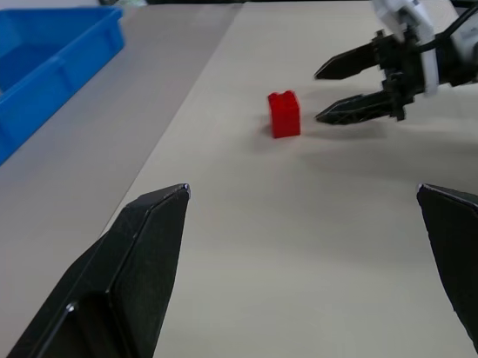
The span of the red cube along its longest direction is 2in.
